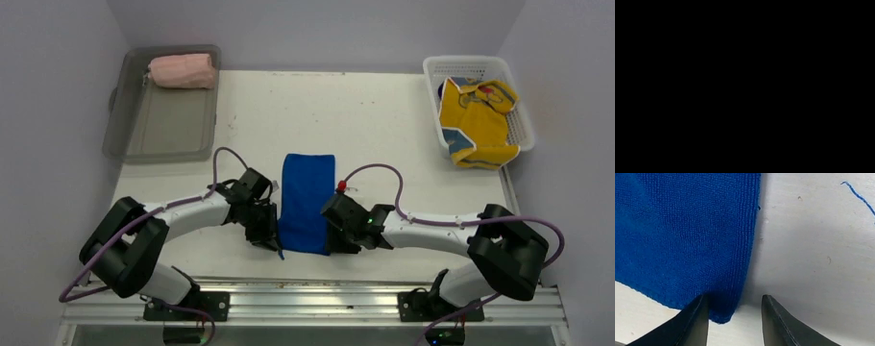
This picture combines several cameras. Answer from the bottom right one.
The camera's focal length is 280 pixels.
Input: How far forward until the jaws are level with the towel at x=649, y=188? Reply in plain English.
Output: Ignoring sideways offset, the towel at x=649, y=188 is ahead of the fingertips along the gripper's axis by 3.3 centimetres.
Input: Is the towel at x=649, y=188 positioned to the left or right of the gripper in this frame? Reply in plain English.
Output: Relative to my fingers, the towel at x=649, y=188 is on my left.
